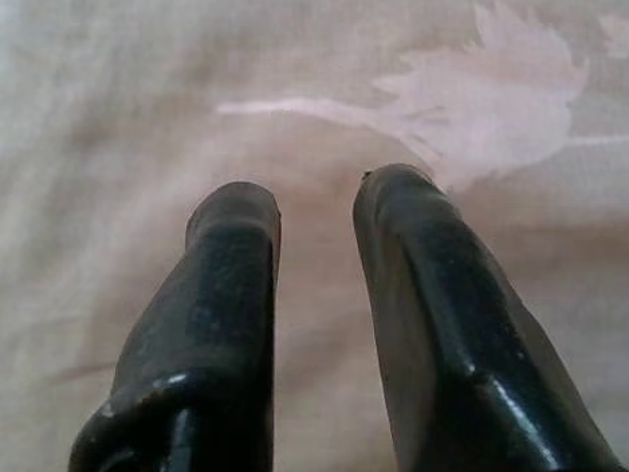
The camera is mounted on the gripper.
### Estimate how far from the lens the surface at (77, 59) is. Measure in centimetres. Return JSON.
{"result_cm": 17.7}

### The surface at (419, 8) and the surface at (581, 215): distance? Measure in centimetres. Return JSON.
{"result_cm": 8.6}

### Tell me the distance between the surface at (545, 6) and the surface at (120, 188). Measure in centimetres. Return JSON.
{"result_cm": 15.3}

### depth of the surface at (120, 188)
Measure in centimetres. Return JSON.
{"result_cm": 17.5}

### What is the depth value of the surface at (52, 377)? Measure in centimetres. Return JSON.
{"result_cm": 17.0}

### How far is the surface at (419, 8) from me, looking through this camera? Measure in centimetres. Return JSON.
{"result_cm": 18.0}

